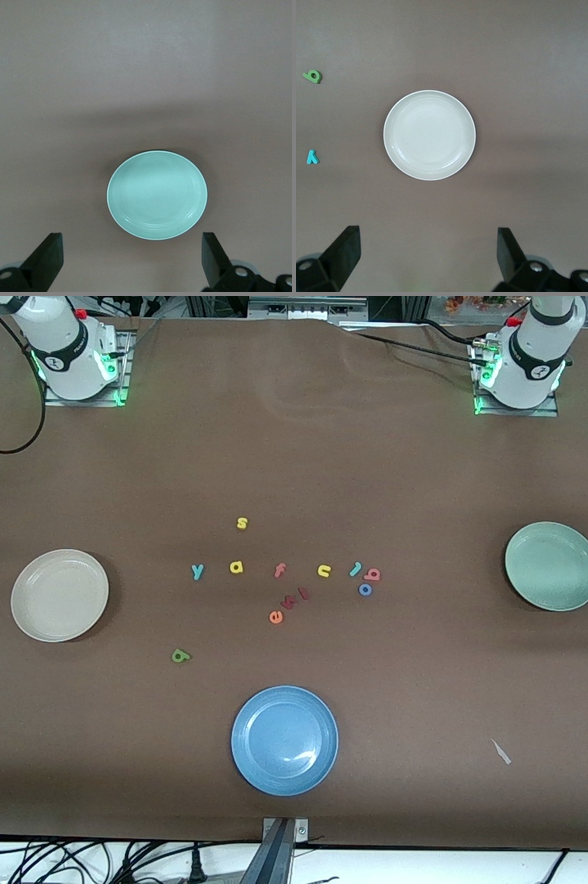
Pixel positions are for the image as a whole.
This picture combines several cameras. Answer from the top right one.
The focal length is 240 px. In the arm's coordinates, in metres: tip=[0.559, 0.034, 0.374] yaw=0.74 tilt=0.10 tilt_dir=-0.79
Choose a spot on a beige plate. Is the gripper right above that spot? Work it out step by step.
Beige plate: pixel (429, 136)
Where the gripper would land: (439, 137)
Error right in the image ≈ -0.021 m
Error up in the image ≈ 0.003 m
Image right, in the arm's axes = (cos(yaw), sin(yaw)) = (cos(0.74), sin(0.74)) = (0.738, 0.674)
Image up, in the arm's axes = (-sin(yaw), cos(yaw)) = (-0.674, 0.738)
Move = error right × image right + error up × image up = -0.021 × (0.738, 0.674) + 0.003 × (-0.674, 0.738) = (-0.018, -0.012) m
Goal = tip + move = (0.559, 0.034) + (-0.018, -0.012) = (0.541, 0.022) m
Distance to move = √((-0.018)² + (-0.012)²) = 0.022 m
Lined up (within 0.02 m)? 0.022 ≥ 0.02, so no
